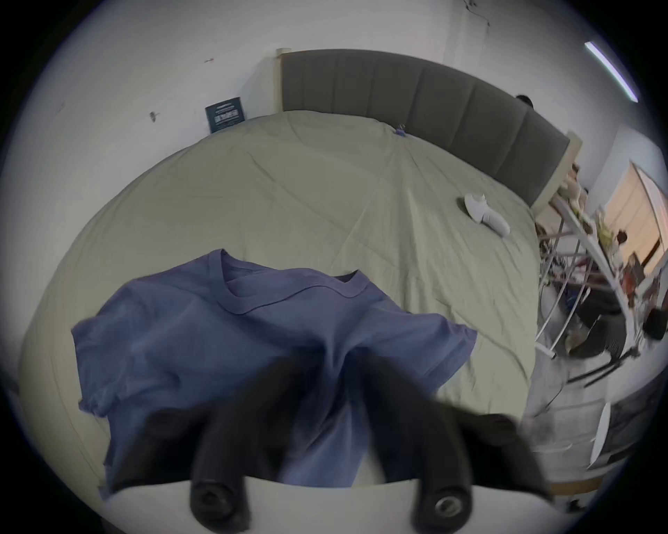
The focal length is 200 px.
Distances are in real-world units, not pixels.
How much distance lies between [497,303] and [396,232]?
0.204 m

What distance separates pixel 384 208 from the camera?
32.0 cm

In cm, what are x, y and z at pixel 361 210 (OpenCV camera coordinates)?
(4.4, -9.4, 31.3)

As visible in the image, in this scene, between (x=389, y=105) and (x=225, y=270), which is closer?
(x=225, y=270)

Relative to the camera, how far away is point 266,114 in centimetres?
76.4

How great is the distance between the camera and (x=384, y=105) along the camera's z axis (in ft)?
1.629

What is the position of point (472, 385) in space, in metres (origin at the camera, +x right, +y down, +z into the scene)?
(0.169, 0.144, 0.174)

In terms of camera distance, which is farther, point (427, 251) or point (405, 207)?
point (405, 207)

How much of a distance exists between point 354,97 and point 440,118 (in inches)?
12.28

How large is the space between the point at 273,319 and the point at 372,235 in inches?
7.54

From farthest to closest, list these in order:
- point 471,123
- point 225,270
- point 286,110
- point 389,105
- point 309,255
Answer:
point 286,110, point 389,105, point 471,123, point 309,255, point 225,270

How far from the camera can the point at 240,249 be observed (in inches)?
9.92

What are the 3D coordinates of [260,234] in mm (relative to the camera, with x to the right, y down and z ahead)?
(-106, -48, 270)

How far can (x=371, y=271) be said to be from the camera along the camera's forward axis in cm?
25.2

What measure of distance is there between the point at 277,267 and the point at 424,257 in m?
0.209

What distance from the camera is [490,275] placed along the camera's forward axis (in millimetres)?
271

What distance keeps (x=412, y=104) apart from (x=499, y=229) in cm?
45.6

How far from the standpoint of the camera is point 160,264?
0.226 meters

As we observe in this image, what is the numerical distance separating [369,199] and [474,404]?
0.347 metres

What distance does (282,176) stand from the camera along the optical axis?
1.156 feet

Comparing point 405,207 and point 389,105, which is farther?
point 389,105

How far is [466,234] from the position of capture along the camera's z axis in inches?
12.56

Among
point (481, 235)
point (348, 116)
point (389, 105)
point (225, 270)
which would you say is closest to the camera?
point (225, 270)
